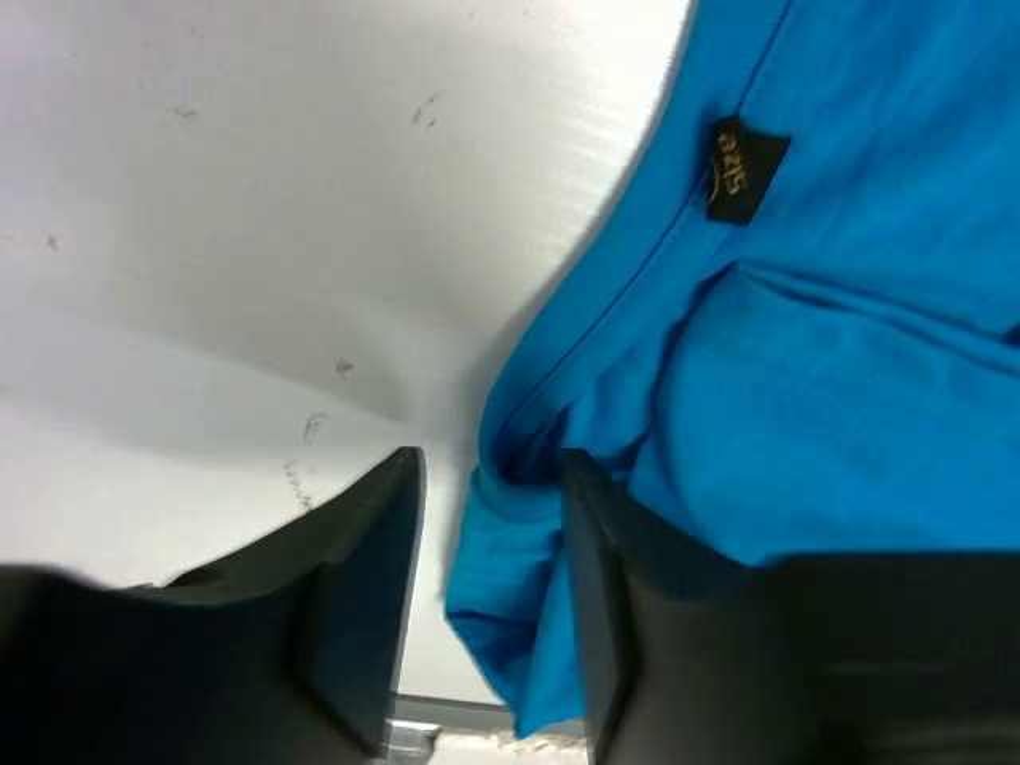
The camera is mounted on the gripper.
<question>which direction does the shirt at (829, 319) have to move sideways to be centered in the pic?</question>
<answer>Left.</answer>
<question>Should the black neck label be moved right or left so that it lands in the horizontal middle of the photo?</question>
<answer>Left.</answer>
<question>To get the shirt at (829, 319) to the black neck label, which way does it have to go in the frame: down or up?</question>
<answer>Up.</answer>
